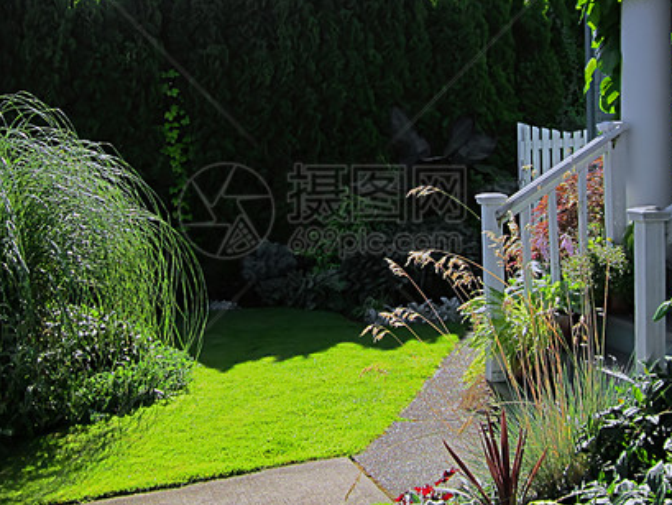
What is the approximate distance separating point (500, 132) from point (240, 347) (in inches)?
166

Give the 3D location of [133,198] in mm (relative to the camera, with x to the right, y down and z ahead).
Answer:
(-1382, -373, 6319)

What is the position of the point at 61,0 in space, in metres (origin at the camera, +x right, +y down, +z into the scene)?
(-2.67, -2.44, 8.89)

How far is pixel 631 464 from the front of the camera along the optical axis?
3.47m

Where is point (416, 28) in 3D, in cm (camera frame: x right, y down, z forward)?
(85, -237, 974)

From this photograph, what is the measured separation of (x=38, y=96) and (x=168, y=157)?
138cm

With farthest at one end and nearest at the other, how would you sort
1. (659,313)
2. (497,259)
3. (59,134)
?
(59,134) → (497,259) → (659,313)

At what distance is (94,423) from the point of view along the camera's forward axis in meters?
5.85

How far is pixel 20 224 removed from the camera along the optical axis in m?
5.51

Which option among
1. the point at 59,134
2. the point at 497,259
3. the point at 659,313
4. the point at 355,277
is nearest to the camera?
the point at 659,313

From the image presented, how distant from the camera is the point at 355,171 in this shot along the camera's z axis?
9749mm

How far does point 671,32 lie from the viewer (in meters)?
5.47

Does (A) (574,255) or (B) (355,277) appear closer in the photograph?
(A) (574,255)

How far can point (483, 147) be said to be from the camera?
1001cm

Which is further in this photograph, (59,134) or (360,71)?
(360,71)

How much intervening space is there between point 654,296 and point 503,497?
120 cm

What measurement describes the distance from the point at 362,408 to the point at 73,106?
492 centimetres

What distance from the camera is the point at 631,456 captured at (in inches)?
137

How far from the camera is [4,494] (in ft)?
15.9

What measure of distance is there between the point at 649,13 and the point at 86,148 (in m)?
3.85

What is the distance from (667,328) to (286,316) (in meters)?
4.38

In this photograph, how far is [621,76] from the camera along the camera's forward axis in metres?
5.56

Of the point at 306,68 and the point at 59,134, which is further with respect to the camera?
the point at 306,68
